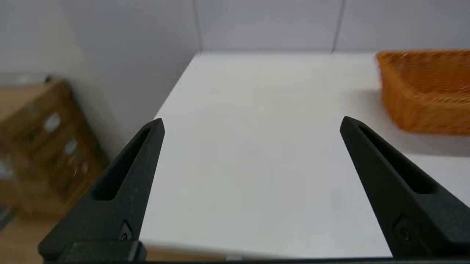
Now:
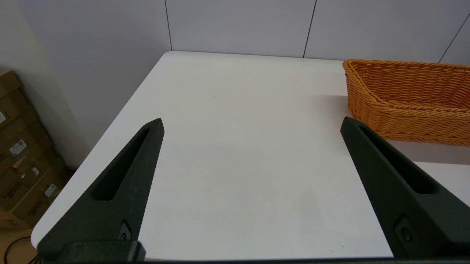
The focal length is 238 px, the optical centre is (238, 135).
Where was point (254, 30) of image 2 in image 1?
[282, 26]
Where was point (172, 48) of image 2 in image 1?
[201, 48]
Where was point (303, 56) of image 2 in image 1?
[333, 49]
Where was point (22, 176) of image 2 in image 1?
[74, 172]
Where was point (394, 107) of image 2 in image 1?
[433, 99]
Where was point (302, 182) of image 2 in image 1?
[332, 178]
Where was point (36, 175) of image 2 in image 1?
[85, 171]
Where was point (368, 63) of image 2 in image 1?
[405, 53]
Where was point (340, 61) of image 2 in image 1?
[373, 53]
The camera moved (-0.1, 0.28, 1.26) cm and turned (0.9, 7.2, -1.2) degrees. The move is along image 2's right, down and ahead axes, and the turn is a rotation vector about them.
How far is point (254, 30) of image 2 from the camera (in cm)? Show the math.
Match in image 1: (282, 26)
Lens distortion: small
Without the rotation = (282, 26) rotated by (-0.9, -7.2, 1.2) degrees = (254, 33)
Parallax in y = 33 - 30 = 3 px, too small to triangulate
Depth by eye ≈ 66.1 cm
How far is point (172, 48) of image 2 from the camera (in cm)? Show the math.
Match in image 1: (201, 48)
Lens distortion: small
Without the rotation = (201, 48) rotated by (-0.9, -7.2, 1.2) degrees = (172, 49)
Parallax in y = 49 - 48 = 1 px, too small to triangulate
Depth by eye ≈ 69.5 cm
